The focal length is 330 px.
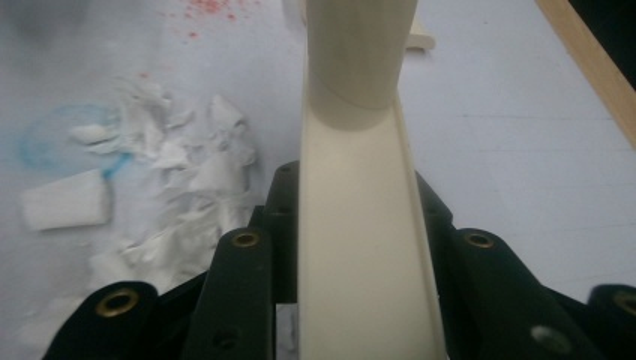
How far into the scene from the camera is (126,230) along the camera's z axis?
0.484 feet

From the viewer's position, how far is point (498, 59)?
27.7cm

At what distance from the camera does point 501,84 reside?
0.261m

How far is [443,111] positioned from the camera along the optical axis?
231mm

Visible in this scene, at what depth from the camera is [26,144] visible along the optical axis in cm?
15.4

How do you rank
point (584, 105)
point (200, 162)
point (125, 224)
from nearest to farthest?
point (125, 224) → point (200, 162) → point (584, 105)

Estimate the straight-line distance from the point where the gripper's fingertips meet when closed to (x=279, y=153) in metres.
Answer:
0.081

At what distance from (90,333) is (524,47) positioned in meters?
0.362

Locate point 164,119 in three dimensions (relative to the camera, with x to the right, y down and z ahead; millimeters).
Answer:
(-84, -33, 178)

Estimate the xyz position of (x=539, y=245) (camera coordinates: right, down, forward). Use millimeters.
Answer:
(135, 40, 198)

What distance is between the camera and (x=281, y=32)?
0.752 feet

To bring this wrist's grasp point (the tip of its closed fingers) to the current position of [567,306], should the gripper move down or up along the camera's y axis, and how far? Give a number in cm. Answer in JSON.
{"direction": "down", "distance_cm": 1.9}

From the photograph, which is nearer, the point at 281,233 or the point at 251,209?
the point at 281,233

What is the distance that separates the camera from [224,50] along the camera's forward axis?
21.0 centimetres

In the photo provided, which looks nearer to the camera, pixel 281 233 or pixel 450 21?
pixel 281 233

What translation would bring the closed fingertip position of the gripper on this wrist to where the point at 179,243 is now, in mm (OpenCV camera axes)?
(-73, 23, 38)

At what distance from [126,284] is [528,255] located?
8.23 inches

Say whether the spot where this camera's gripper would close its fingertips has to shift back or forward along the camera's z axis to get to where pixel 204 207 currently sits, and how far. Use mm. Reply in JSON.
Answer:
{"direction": "forward", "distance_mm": 48}

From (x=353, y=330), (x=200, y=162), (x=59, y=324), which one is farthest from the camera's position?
(x=200, y=162)

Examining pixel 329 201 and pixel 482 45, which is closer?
pixel 329 201

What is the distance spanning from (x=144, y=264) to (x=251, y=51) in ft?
0.476

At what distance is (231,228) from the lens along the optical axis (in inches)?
6.25

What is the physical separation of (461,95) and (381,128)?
180mm

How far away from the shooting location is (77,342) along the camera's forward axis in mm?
50

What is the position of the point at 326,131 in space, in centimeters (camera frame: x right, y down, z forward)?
(0.3, -1.4, 9.4)

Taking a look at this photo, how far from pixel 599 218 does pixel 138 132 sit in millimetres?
293
